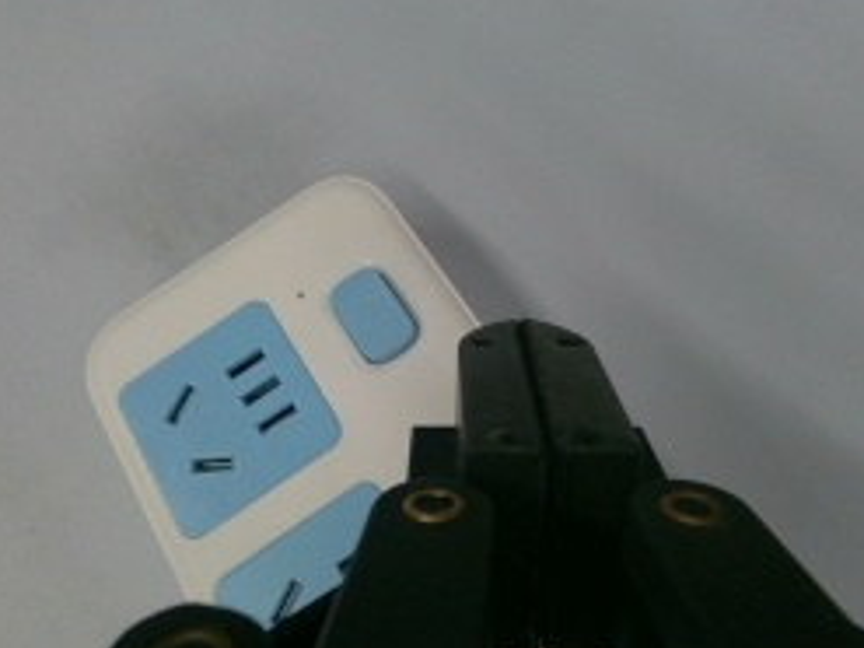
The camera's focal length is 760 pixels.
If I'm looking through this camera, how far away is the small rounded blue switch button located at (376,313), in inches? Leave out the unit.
5.6
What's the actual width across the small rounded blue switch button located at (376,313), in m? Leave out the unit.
0.012
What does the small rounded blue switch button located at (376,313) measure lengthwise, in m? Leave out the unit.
0.018
